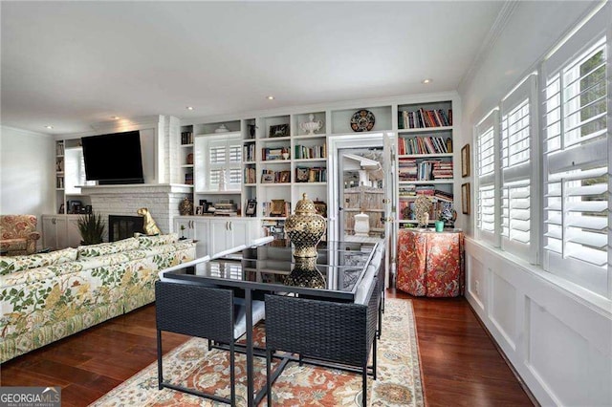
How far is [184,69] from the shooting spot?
3.17 metres

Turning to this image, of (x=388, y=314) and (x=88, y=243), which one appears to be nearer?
(x=388, y=314)

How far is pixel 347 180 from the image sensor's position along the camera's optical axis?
532cm

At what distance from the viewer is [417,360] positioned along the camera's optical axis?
2092 millimetres

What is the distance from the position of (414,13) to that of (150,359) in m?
3.14

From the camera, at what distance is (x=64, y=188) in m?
6.20

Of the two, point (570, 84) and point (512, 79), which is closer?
point (570, 84)

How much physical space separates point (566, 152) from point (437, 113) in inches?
109

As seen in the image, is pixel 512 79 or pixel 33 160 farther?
pixel 33 160

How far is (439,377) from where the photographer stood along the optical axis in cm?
189

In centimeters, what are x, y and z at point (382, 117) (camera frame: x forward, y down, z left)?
(439, -125, -112)

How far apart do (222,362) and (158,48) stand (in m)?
2.67

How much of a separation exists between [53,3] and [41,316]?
2207 millimetres

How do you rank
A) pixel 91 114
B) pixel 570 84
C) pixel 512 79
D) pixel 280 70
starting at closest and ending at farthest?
1. pixel 570 84
2. pixel 512 79
3. pixel 280 70
4. pixel 91 114

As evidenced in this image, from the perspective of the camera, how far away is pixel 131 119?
5.10 m

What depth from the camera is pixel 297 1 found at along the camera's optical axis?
2.08m

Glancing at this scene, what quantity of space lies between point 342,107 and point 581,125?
3256mm

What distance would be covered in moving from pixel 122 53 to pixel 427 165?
3.69 meters

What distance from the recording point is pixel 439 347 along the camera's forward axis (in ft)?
7.50

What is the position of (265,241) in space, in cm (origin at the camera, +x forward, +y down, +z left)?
(281, 35, 38)

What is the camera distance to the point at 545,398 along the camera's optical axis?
1537 millimetres

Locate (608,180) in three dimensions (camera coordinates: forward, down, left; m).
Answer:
(1.12, -0.09, -1.12)

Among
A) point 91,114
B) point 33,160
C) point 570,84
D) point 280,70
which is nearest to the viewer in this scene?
point 570,84
